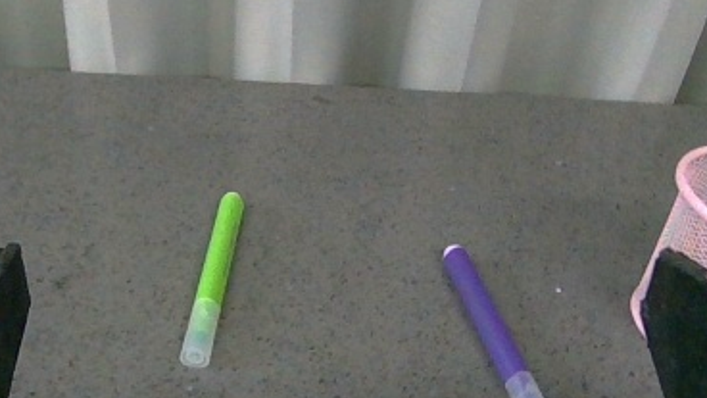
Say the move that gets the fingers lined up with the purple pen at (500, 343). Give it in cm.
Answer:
12.1 cm right, then 24.0 cm down
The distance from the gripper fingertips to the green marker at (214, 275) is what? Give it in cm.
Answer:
Around 35.0 cm
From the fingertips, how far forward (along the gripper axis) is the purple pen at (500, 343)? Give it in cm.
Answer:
Around 21.7 cm
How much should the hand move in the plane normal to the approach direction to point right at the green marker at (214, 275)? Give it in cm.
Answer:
3.4 cm left, then 23.1 cm down
